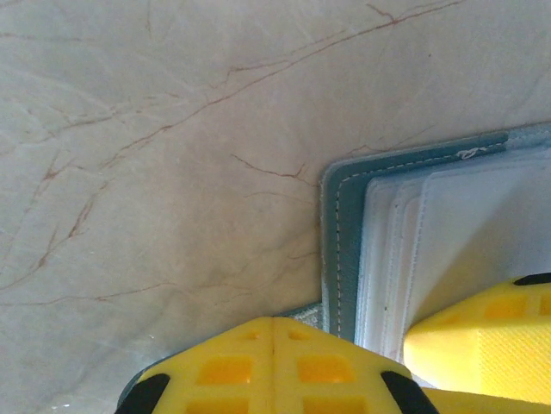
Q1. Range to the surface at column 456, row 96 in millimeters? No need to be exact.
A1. I'd say 87 mm.

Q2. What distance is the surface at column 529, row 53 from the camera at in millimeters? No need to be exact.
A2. Estimated at 89 mm.

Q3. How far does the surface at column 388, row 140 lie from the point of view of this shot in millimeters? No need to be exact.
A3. 84 mm or so.

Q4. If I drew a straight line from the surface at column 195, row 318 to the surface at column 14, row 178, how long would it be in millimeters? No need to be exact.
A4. Roughly 49 mm.

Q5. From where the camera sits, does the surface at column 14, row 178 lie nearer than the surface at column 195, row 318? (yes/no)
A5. yes

